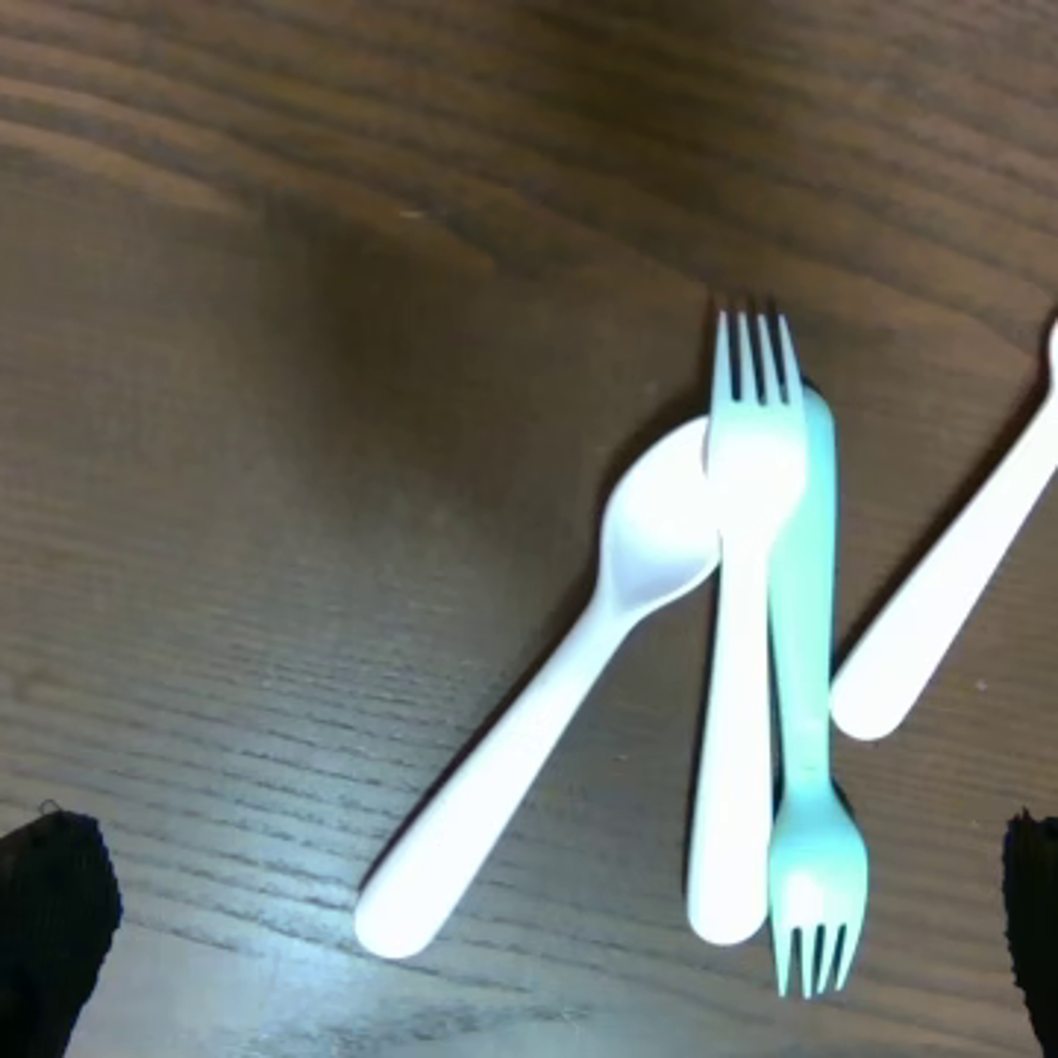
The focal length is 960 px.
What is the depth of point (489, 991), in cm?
24.5
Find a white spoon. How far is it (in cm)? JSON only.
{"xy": [662, 524], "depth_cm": 23.8}
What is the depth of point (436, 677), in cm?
24.1
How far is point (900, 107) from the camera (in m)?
0.251
